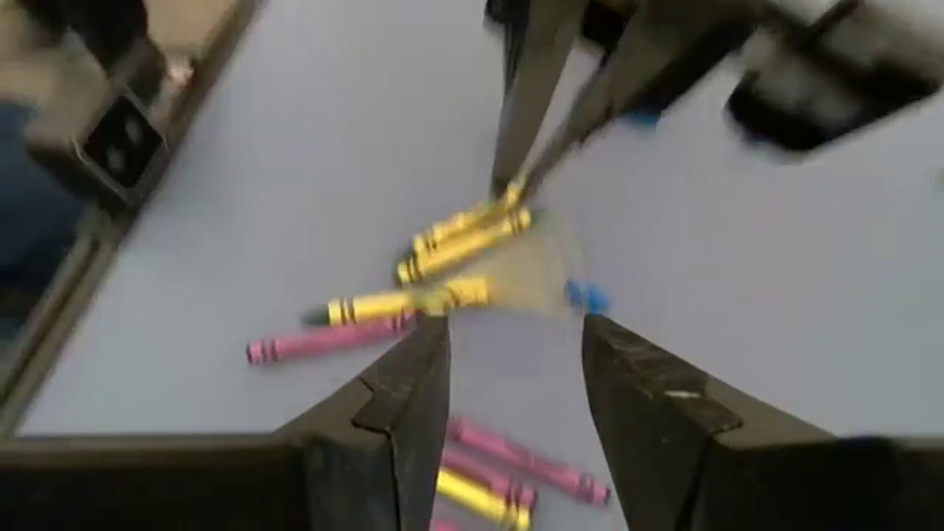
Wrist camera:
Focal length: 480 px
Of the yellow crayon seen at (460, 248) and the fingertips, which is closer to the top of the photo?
the yellow crayon seen at (460, 248)
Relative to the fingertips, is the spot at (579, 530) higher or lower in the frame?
lower
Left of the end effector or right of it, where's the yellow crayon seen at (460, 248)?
left
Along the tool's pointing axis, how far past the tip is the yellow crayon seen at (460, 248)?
14.6 cm
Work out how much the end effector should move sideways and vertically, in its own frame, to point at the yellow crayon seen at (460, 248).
left: 1.6 cm, down: 2.7 cm
